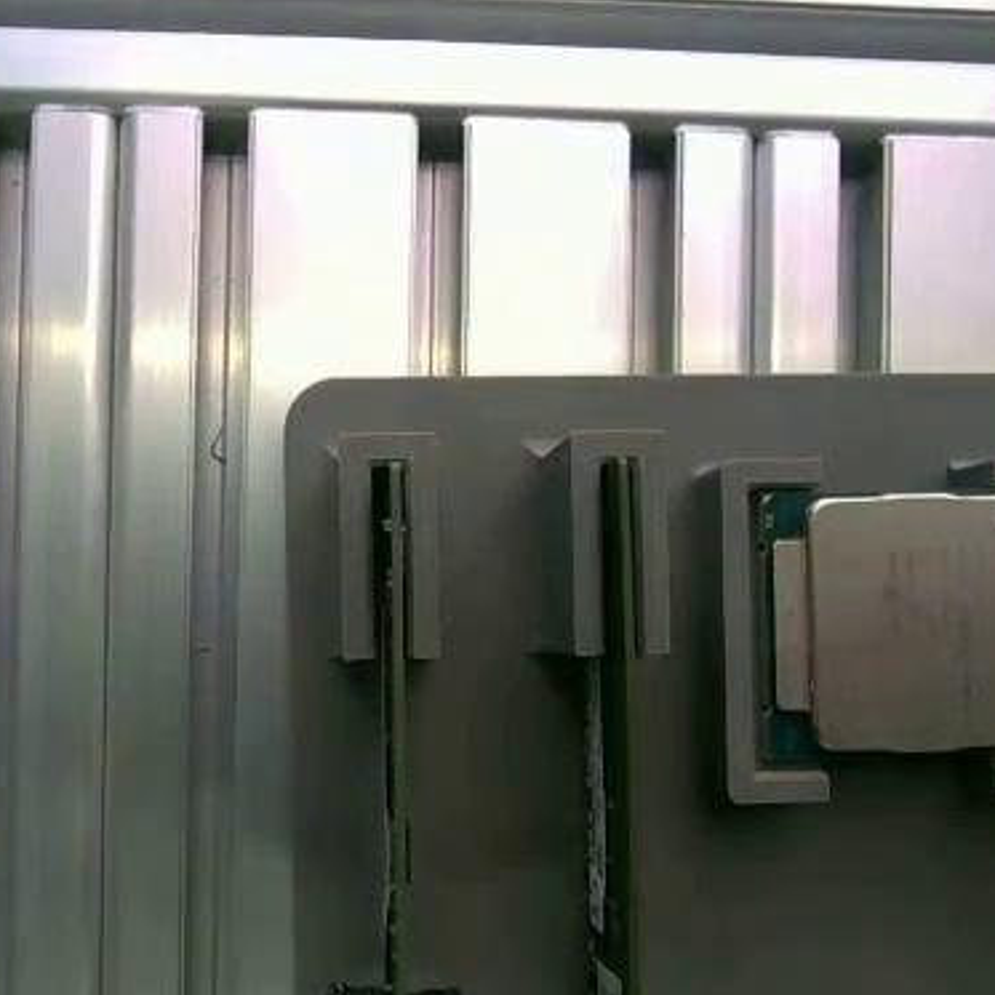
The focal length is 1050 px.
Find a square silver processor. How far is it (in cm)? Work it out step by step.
Location: (916, 577)
Endpoints: (918, 497), (925, 750)
Span in pixels = √((925 - 918)² + (750 - 497)²) = 253 px
Physical span ≈ 4.2 cm
Distance = focal length · physical span / span in pixels = 1050 · 4.2 / 253 = 17.4 cm
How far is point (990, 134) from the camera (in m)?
0.198
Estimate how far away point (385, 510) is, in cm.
16.3
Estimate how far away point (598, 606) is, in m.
0.163
